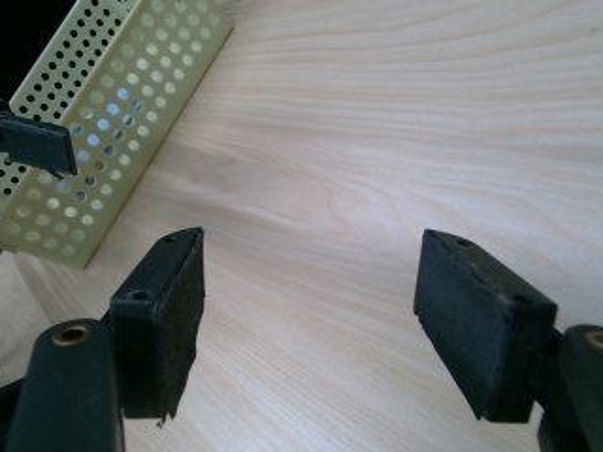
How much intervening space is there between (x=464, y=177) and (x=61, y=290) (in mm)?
344

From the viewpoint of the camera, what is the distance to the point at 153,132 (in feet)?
1.156

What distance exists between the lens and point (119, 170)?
13.37 inches

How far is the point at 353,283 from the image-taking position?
0.645 ft

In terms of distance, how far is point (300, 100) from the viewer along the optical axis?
279 millimetres

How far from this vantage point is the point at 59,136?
191 millimetres

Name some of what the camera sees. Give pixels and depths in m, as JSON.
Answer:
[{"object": "basket", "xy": [123, 104], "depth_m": 0.325}]

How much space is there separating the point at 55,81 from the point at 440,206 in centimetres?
45.6

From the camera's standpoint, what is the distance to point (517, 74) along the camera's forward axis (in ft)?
0.643

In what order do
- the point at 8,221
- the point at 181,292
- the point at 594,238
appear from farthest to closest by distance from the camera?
the point at 8,221
the point at 594,238
the point at 181,292

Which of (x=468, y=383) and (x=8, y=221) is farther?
(x=8, y=221)

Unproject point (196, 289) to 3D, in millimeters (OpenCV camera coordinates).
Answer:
(-23, 14, 88)

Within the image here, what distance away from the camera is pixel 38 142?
0.639 feet

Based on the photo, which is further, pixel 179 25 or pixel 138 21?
pixel 179 25

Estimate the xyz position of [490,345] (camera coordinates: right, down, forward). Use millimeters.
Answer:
(33, 21, 73)

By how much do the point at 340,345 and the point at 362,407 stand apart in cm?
2.8

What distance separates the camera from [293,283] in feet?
0.709
